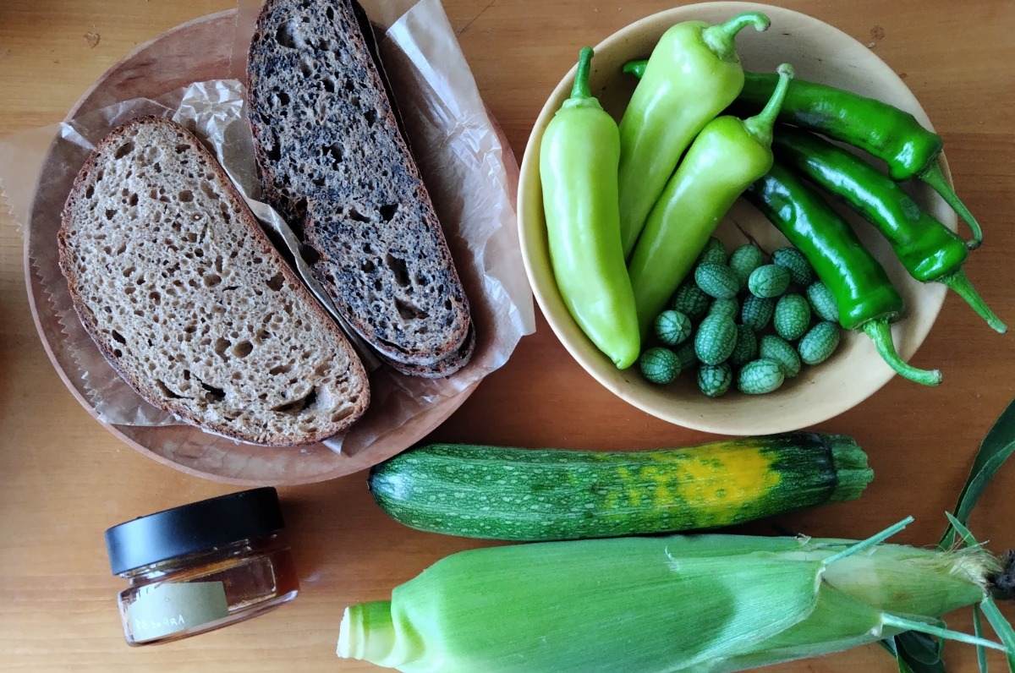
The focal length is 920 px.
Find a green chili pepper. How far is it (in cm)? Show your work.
Location: (588, 221)
Opposite edges: (582, 50), (618, 367)
Size in pixels = sqrt((618 - 582)**2 + (367 - 50)**2) = 319 px
True size ~ 12.1 cm
Distance from the camera = focal length * true size / size in pixels = 920 * 12.1 / 319 = 34.9 cm
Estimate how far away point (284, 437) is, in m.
0.37
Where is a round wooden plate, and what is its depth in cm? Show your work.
Location: (187, 440)
Opposite edges: (101, 79), (284, 481)
Size in pixels = sqrt((284 - 101)**2 + (481 - 79)**2) = 442 px
True size ~ 18.0 cm
Distance from the camera = focal length * true size / size in pixels = 920 * 18.0 / 442 = 37.5 cm
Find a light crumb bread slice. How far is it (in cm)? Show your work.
Location: (199, 297)
Opposite edges: (90, 160), (318, 440)
Size in pixels = sqrt((318 - 90)**2 + (440 - 160)**2) = 361 px
True size ~ 15.0 cm
Distance from the camera = focal length * true size / size in pixels = 920 * 15.0 / 361 = 38.2 cm
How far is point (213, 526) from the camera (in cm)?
36.0
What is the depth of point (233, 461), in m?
0.38
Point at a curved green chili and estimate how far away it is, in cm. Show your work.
Location: (854, 130)
Opposite edges: (626, 63), (983, 233)
Size in pixels = sqrt((983 - 626)**2 + (233 - 63)**2) = 395 px
True size ~ 15.1 cm
Distance from the camera = focal length * true size / size in pixels = 920 * 15.1 / 395 = 35.2 cm
